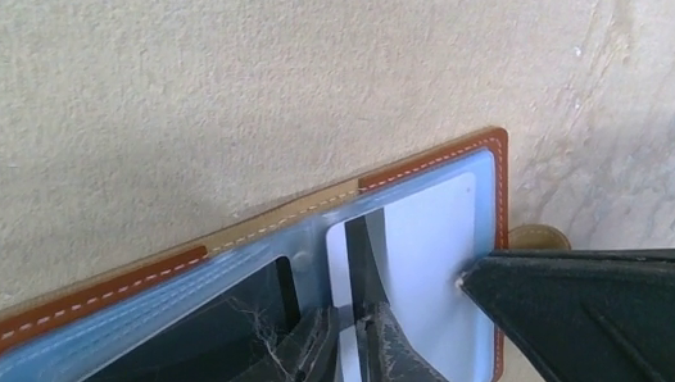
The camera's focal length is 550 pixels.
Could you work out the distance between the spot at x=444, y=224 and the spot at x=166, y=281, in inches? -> Around 3.3 inches, point to point.
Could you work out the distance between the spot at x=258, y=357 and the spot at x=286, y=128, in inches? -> Around 2.3 inches, point to point.
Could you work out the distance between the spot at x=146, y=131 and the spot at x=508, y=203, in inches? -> Around 4.9 inches, point to point.
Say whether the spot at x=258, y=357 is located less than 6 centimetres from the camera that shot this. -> Nope.
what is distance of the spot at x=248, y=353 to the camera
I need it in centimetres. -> Around 13.7 centimetres.
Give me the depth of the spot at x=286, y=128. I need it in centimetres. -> Depth: 13.1 centimetres.
